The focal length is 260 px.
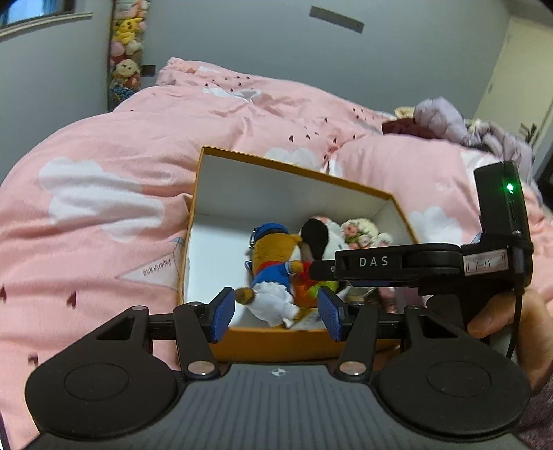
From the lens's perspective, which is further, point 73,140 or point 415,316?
point 73,140

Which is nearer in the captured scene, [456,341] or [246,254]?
[456,341]

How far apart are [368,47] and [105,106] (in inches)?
85.23

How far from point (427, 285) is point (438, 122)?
707mm

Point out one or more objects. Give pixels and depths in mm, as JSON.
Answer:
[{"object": "blue sailor suit", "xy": [271, 270], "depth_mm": 277}]

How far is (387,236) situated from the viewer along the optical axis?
0.367 metres

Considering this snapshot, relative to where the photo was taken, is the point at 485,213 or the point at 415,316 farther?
the point at 485,213

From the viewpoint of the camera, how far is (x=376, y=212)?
409 mm

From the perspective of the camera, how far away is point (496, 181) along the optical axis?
12.1 centimetres

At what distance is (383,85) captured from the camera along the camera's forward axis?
5.796ft

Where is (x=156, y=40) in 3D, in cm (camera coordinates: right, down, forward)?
(-94.1, -145.6, 139.1)

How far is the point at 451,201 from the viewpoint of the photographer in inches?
14.31

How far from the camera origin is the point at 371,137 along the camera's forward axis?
1.717 feet

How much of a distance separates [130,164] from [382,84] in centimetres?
213.7

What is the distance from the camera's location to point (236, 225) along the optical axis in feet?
1.278

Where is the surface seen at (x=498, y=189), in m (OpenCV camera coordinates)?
(0.142, -0.027, 0.120)

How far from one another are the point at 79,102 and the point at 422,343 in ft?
6.612

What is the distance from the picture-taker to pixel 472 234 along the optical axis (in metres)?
0.339
